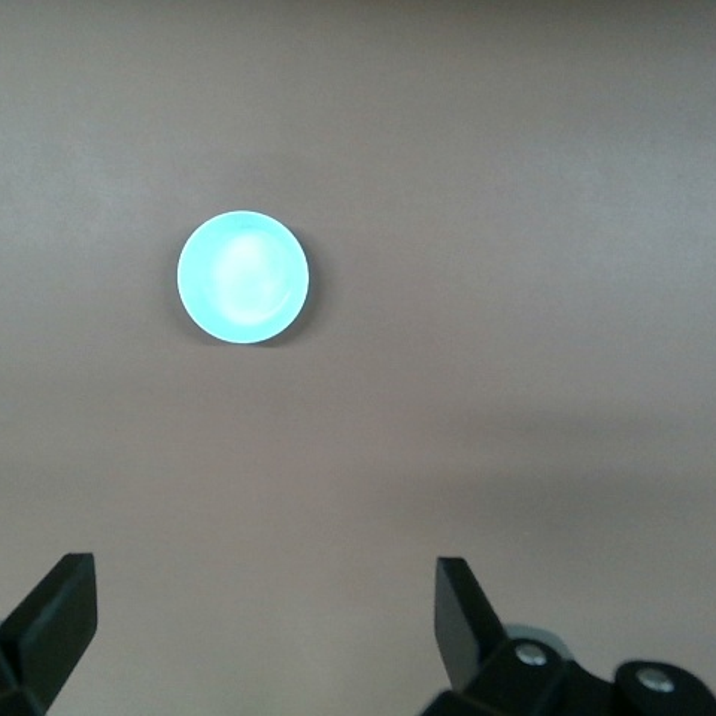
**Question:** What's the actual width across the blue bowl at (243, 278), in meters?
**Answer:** 0.122 meters

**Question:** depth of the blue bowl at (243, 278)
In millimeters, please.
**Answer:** 561 millimeters

